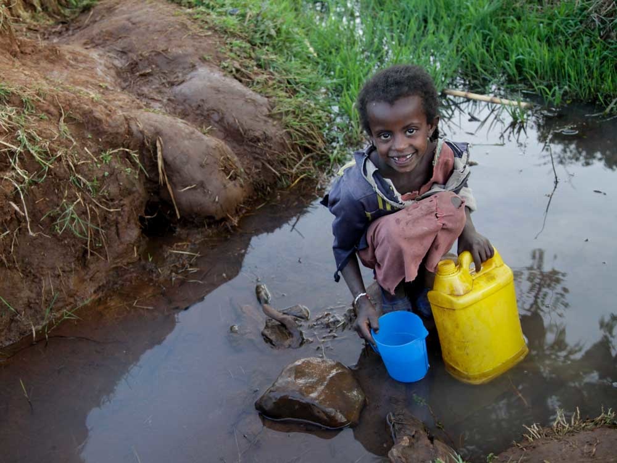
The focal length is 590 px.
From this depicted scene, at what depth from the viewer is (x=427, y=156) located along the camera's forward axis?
244 centimetres

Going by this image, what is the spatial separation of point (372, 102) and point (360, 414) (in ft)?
4.03

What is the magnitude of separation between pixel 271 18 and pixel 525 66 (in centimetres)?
218

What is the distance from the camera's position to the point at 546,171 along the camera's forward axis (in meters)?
3.82

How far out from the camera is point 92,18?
4824mm

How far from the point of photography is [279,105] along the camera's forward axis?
166 inches

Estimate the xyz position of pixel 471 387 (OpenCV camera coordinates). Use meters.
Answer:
(0.67, 0.64, 2.42)

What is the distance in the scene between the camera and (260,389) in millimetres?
2512

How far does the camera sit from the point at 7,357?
8.93 feet

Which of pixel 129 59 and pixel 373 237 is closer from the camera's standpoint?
pixel 373 237

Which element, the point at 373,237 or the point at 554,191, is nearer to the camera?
the point at 373,237

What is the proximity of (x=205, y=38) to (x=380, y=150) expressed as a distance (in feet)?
9.34

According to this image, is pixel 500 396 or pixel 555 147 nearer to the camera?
pixel 500 396

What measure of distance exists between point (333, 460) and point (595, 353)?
1.22 m

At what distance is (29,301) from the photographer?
2.89 m

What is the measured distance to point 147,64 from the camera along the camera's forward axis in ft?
14.2

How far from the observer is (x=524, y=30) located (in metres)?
4.96

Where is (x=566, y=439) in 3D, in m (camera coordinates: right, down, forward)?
(0.91, 0.73, 2.06)

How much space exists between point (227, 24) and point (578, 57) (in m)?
2.82

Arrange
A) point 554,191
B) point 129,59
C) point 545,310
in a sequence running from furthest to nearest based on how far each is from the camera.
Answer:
point 129,59 → point 554,191 → point 545,310

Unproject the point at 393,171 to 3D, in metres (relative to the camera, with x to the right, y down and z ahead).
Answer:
(0.35, -0.25, 2.43)

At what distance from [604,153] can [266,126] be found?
89.9 inches

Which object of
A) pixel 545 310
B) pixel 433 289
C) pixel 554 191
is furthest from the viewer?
pixel 554 191
